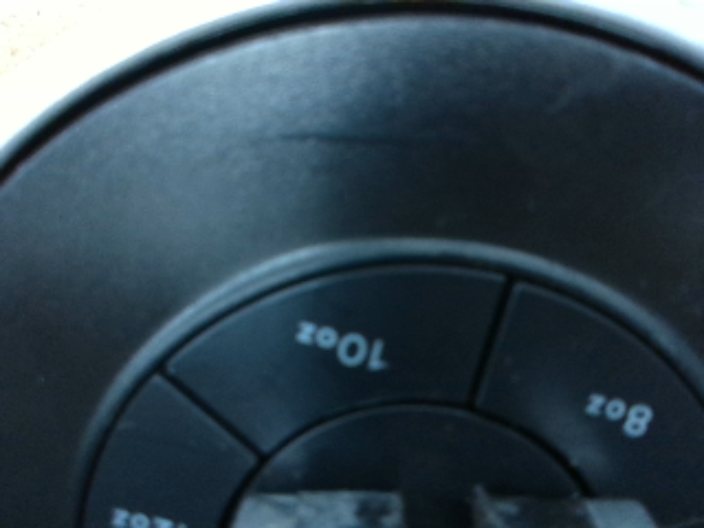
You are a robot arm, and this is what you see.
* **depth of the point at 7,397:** 6.3 centimeters.
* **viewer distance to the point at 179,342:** 6.1 centimeters.
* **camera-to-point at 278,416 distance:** 6.3 centimeters.
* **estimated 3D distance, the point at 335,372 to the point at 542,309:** 2.0 centimeters.
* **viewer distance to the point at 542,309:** 6.0 centimeters.
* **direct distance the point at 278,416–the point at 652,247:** 3.7 centimeters.
